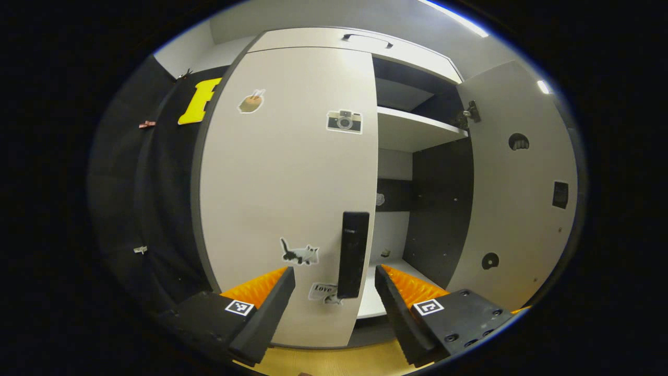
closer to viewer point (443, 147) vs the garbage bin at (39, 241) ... Garbage bin not found
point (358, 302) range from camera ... 22.6 centimeters
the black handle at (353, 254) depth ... 18.3 centimeters
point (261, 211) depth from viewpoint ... 20.3 centimeters
